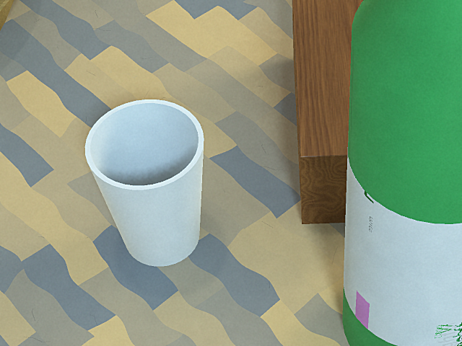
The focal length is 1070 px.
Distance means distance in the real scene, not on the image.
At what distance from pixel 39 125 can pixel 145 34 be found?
113mm

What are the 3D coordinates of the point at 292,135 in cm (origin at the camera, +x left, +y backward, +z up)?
(-4.2, -73.3, 2.6)

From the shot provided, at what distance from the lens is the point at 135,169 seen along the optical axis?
0.669 metres

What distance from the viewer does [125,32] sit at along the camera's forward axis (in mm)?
809

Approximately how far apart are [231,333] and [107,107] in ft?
0.680

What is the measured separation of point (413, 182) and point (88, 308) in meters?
0.261

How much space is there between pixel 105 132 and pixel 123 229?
0.060 meters

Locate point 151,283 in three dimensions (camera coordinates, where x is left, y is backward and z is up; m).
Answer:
(0.049, -0.663, -0.069)

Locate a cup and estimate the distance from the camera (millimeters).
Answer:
(147, 158), 667 millimeters

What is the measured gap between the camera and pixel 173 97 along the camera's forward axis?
763mm

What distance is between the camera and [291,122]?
0.741m

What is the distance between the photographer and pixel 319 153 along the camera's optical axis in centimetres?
63.3

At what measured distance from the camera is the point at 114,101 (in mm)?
764

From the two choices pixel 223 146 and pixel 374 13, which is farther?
pixel 223 146

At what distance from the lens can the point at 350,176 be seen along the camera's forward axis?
0.517 m

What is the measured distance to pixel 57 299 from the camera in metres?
0.660

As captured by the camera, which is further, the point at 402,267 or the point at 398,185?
the point at 402,267

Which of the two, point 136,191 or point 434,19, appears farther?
point 136,191
